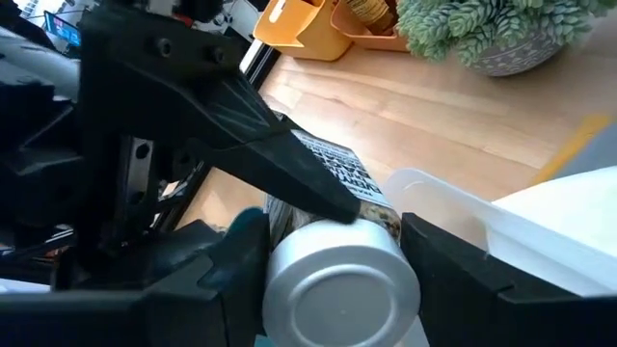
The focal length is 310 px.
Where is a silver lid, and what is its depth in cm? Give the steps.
Location: (337, 290)
Edges: (266, 282), (418, 282)
Size in the image = 418 - 266 = 152 px
True size ≈ 4.1 cm
Distance from the camera = focal length × true size / size in the image = 310 × 4.1 / 152 = 8.4 cm
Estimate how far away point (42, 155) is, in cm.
10.2
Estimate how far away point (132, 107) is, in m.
0.093
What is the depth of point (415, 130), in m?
0.324
